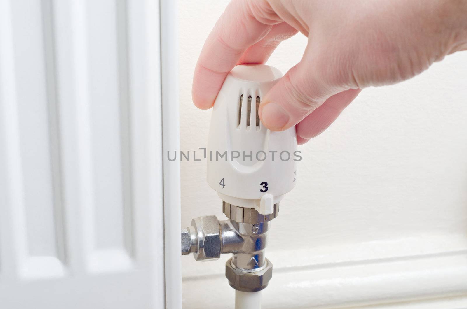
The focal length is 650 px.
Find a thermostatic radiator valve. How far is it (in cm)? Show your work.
Position in the image: (243, 178)
Edges: (235, 288), (254, 64)
Apparent size = sqrt((254 - 235)^2 + (288 - 64)^2) = 225 px
Physical size ≈ 12.6 cm
Depth = focal length * physical size / apparent size = 650 * 12.6 / 225 = 36.4 cm
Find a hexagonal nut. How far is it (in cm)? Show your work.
Position in the image: (248, 277)
Edges: (225, 276), (271, 277)
Apparent size = sqrt((271 - 225)^2 + (277 - 276)^2) = 46 px
Physical size ≈ 2.8 cm
Depth = focal length * physical size / apparent size = 650 * 2.8 / 46 = 39.6 cm
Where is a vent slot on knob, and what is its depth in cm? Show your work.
Position in the image: (240, 110)
Edges: (238, 127), (241, 94)
Apparent size = sqrt((241 - 238)^2 + (127 - 94)^2) = 33 px
Physical size ≈ 1.8 cm
Depth = focal length * physical size / apparent size = 650 * 1.8 / 33 = 35.5 cm
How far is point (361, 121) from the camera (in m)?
0.51
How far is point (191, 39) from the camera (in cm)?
45.0
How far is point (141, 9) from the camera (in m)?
0.31
